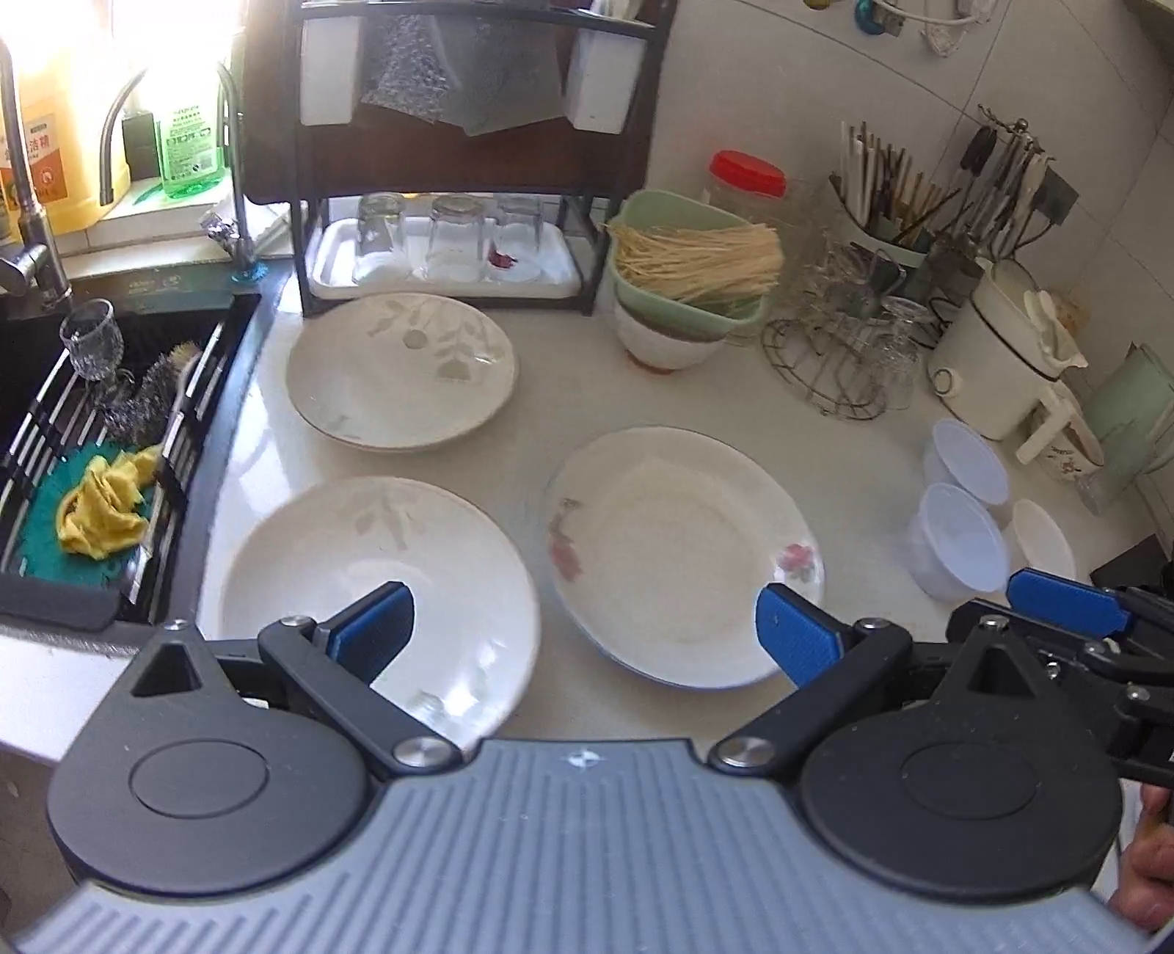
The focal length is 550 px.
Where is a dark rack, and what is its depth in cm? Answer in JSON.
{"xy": [295, 164], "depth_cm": 35.1}
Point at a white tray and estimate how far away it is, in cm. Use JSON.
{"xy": [332, 276], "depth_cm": 50.6}
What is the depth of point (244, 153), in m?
0.400
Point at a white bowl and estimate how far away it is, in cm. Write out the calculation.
Pixel: (654, 349)
Edges: (616, 329), (703, 360)
Span in pixels = sqrt((703 - 616)**2 + (360 - 329)**2) = 92 px
True span ~ 8.3 cm
Depth = focal length * true span / span in pixels = 550 * 8.3 / 92 = 49.6 cm
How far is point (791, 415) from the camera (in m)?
0.526
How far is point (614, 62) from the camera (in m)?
0.359
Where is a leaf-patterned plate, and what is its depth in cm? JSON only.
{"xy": [389, 372], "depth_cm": 44.0}
